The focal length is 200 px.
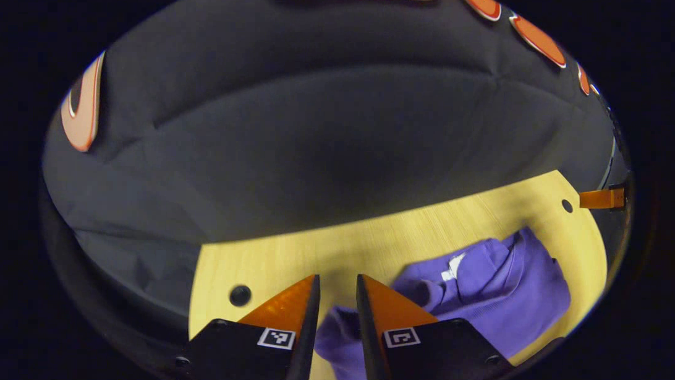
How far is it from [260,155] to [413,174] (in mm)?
205

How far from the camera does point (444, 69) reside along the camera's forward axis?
131 mm

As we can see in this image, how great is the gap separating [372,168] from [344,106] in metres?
0.106

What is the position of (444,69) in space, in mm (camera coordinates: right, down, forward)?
(99, -129, 132)

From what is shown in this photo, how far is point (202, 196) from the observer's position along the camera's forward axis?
23.6 cm

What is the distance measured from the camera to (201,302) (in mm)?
286

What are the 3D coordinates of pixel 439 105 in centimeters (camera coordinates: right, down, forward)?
(10.6, -10.2, 17.0)

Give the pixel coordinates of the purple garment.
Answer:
[495,294]

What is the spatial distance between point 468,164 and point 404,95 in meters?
0.195

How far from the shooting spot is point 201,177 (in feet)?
0.661

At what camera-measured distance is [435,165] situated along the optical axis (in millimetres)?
259

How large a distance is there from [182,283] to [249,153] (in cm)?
55.3

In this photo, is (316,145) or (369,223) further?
(369,223)

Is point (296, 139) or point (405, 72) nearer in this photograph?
point (405, 72)

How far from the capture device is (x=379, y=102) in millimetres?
165

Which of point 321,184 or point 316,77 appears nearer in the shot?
point 316,77

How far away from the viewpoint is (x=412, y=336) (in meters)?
0.055

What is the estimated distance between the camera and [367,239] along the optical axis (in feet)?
1.208
